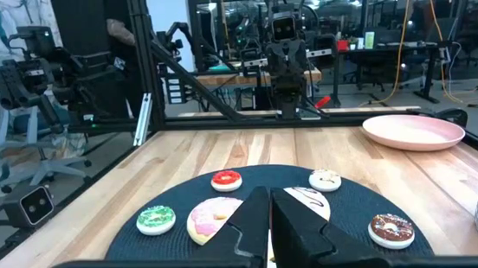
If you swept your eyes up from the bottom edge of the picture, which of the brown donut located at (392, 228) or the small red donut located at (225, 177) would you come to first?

The brown donut.

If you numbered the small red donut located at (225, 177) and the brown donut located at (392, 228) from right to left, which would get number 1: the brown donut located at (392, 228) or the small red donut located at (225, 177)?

The brown donut.

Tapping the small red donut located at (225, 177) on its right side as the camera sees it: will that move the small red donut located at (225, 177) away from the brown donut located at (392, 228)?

Yes.

